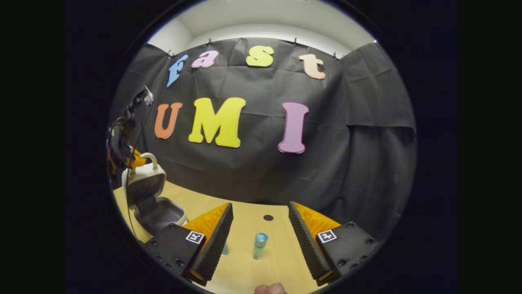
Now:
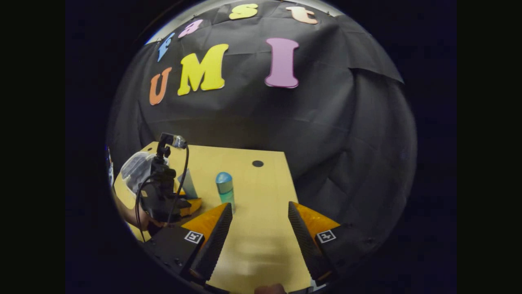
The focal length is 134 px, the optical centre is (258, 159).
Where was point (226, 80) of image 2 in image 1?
[242, 140]
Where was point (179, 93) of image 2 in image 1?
[190, 139]
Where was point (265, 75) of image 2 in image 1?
[278, 141]
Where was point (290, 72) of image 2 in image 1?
[300, 139]
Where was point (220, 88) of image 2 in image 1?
[236, 147]
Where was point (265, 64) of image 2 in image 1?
[279, 130]
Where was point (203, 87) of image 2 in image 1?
[217, 142]
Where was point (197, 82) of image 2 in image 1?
[211, 134]
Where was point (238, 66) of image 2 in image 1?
[254, 128]
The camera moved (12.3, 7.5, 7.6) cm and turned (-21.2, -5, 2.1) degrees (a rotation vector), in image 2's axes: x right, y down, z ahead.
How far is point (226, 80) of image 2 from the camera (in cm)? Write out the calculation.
Same point in image 1: (242, 140)
Lens distortion: too large to triangulate
Depth by eye ≈ 57.4 cm
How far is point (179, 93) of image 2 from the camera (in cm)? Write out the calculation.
Same point in image 1: (190, 139)
Lens distortion: too large to triangulate
Depth by eye ≈ 60.3 cm
